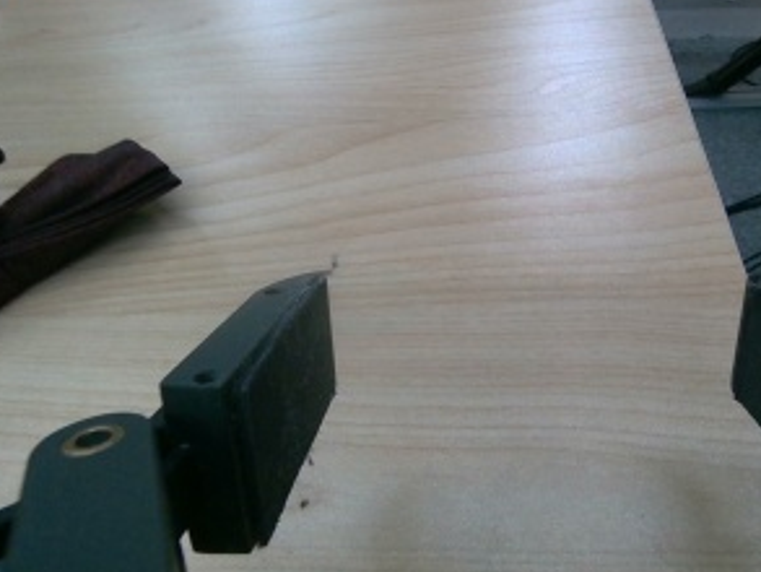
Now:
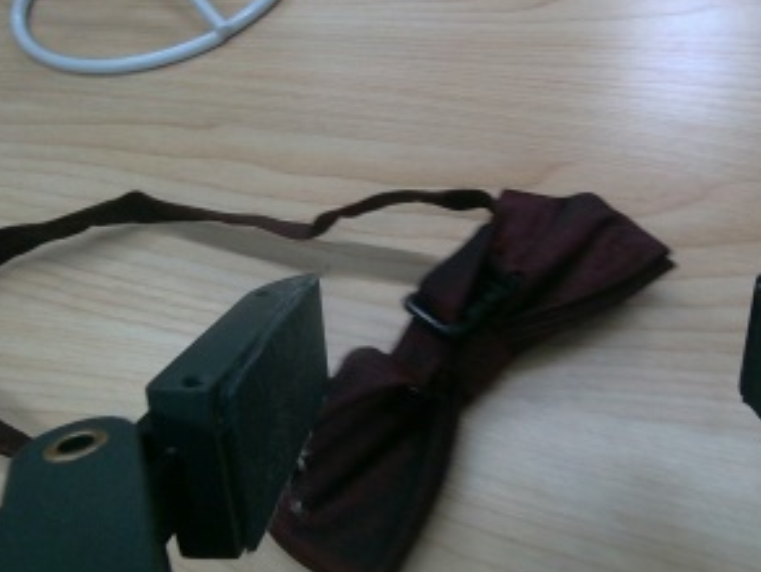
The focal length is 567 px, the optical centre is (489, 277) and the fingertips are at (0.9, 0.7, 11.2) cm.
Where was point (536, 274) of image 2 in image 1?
[46, 202]
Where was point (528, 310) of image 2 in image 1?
[25, 227]
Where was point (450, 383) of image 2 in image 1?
out of view
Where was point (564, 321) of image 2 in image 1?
[60, 235]
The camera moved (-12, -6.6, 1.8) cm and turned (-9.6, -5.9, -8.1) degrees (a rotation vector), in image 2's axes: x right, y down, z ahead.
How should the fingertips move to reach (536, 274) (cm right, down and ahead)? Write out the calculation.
In image 1: (46, 202)
Lens distortion: small
With the camera's turn undone = (46, 202) rotated by (9.6, 5.9, 8.1) degrees = (137, 54)
Parallax in x = 137 - 536 = -399 px
Pixels from centre = 137 - 489 = -352 px
Depth = (focal length * move right - pixels from centre * move ahead) / parallax = (567 * (-12) - (-352) * 1.8) / (-399) = (-6804 - (-633.6)) / (-399) = -6170.4 / (-399) = 15.5 cm
Right of the camera = (x - centre x) * depth / focal length = (536 - 489) * 15.5 / 567 = 1.3 cm
Down from the camera = (y - centre y) * depth / focal length = (274 - 277) * 15.5 / 567 = -0.1 cm
Offset = (right, down, depth) - fingertips = (1.3, -0.1, 15.5) - (0.9, 0.7, 11.2) = (0.4, -0.8, 4.3) cm
Is that point where the fingertips would close? no
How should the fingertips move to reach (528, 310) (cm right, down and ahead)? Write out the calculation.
In image 1: (25, 227)
Lens distortion: small
With the camera's turn undone = (25, 227) rotated by (9.6, 5.9, 8.1) degrees = (118, 77)
Parallax in x = 118 - 528 = -410 px
Pixels from centre = 118 - 489 = -371 px
Depth = (focal length * move right - pixels from centre * move ahead) / parallax = (567 * (-12) - (-371) * 1.8) / (-410) = (-6804 - (-667.8)) / (-410) = -6136.2 / (-410) = 15.0 cm
Right of the camera = (x - centre x) * depth / focal length = (528 - 489) * 15.0 / 567 = 1.0 cm
Down from the camera = (y - centre y) * depth / focal length = (310 - 277) * 15.0 / 567 = 0.9 cm
Offset = (right, down, depth) - fingertips = (1.0, 0.9, 15.0) - (0.9, 0.7, 11.2) = (0.1, 0.2, 3.8) cm
Is that point where the fingertips would close? no
